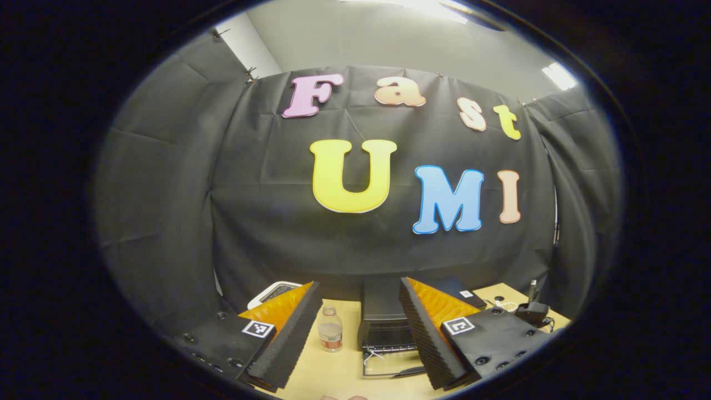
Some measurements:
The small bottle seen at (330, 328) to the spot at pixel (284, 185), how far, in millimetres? About 594 mm
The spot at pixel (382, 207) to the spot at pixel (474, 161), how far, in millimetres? About 526 mm
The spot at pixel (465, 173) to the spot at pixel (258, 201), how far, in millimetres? About 915 mm
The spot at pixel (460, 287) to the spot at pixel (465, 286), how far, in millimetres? About 18 mm
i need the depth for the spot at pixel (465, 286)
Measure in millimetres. About 429 mm
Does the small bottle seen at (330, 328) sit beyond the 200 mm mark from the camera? Yes
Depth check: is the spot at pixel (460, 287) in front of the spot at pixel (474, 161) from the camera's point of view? Yes
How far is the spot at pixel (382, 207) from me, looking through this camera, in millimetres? About 677 mm
